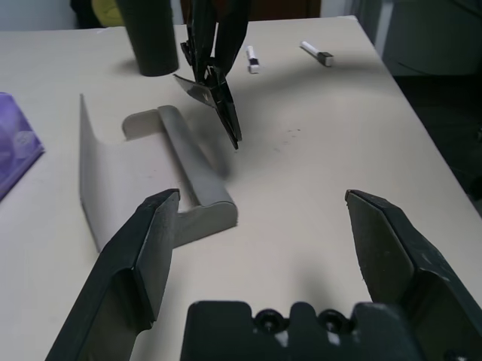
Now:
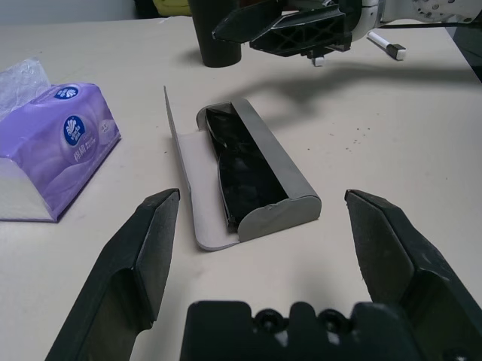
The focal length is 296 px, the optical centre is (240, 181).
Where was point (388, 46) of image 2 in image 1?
[319, 54]
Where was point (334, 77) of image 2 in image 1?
[265, 85]
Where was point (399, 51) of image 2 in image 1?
[327, 58]
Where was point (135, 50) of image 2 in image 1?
[69, 59]
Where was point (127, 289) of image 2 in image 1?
on the gripper
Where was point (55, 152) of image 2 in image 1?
out of view
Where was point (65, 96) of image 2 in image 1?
out of view
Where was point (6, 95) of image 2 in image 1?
out of view
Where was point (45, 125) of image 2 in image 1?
out of view
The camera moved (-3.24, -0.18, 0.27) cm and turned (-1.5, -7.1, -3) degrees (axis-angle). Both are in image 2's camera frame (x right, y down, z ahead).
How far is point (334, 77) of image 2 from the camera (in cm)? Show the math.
In image 1: (265, 85)
Lens distortion: small
Without the rotation = (265, 85) rotated by (1.5, 7.1, 3) degrees = (308, 77)
Disparity in x = 308 − 334 = -26 px
Pixels from centre = 308 − 240 = 68 px
Depth = (focal length × move right − pixels from centre × move ahead) / disparity = (296 × (-3.24) − 68 × 0.27) / (-26) = (-959.04 − 18.36) / (-26) = -977.4 / (-26) = 37.6 cm
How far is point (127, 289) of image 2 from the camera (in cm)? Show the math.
In image 1: it moves with the camera, so can't triangulate
Depth ≈ 7.9 cm
